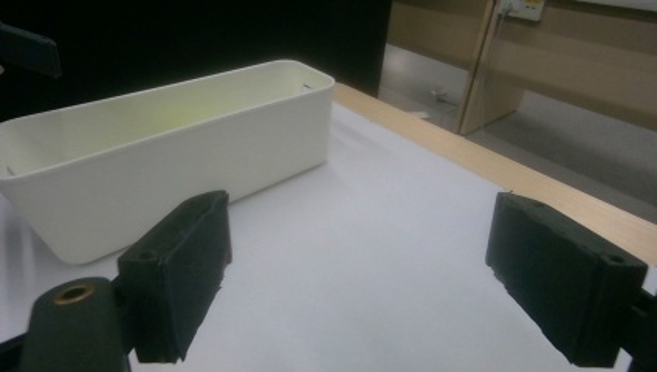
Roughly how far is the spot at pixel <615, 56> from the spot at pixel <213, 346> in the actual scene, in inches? Roughly 62.3 in.
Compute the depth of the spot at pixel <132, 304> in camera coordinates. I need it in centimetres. Roughly 6.3 cm.
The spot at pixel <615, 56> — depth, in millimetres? Roughly 1197 mm.
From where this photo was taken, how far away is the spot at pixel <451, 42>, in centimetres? Roughly 167.0 cm.
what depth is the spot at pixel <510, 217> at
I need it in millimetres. Roughly 86 mm.
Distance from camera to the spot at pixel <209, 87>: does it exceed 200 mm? Yes.
